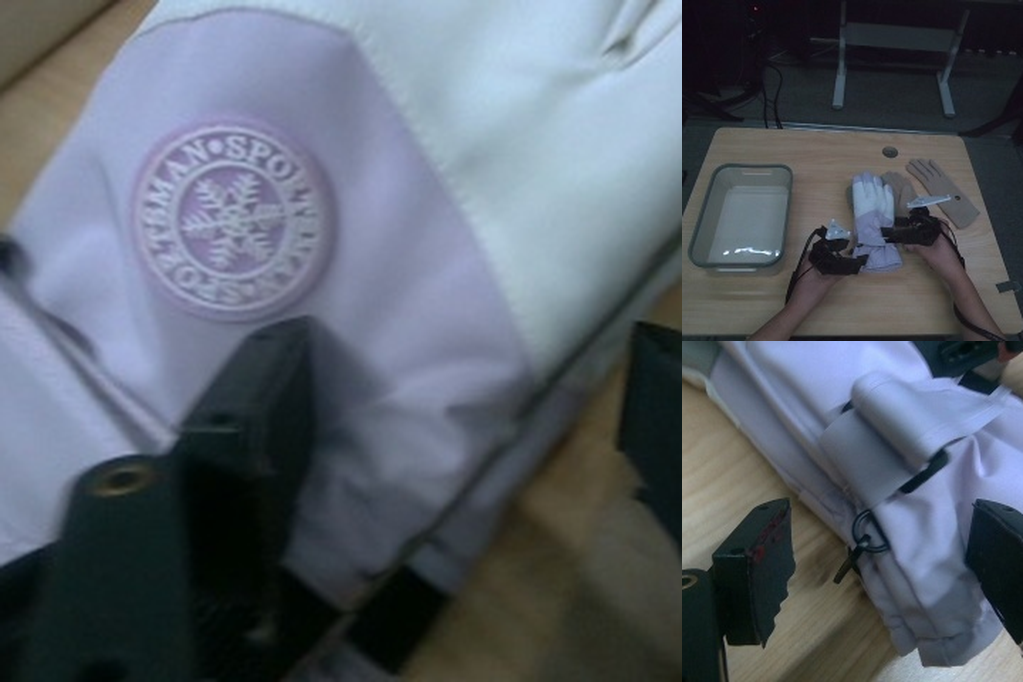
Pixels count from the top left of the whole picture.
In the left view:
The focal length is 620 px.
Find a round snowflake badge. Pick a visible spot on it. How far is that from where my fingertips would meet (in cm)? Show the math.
Where the fingertips would meet: pixel (456, 376), depth ~ 11.2 cm
Round snowflake badge: pixel (231, 217), depth ~ 9.7 cm
Ahead = object depth - fingertip depth = 9.7 - 11.2 = -1.5 cm
Right of the fingertips ~ -3.6 cm
Down from the fingertips ~ -2.6 cm
Total distance = sqrt(ahead**2 + right**2 + down**2) = sqrt((-1.5)**2 + (-3.6)**2 + (-2.6)**2) = 4.7 cm
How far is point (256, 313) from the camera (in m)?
0.099
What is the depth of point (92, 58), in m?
0.244
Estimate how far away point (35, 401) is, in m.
0.109
